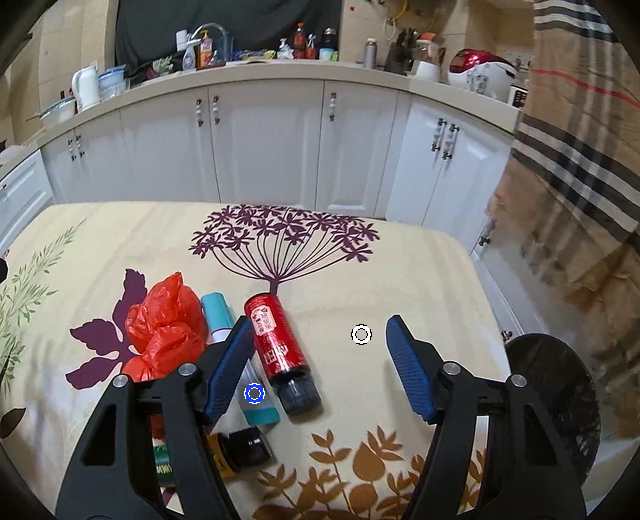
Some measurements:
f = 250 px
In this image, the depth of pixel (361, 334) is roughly 15.1 cm.
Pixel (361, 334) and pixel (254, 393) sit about 7.5 cm from each other.
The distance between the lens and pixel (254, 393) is 11.1 cm.
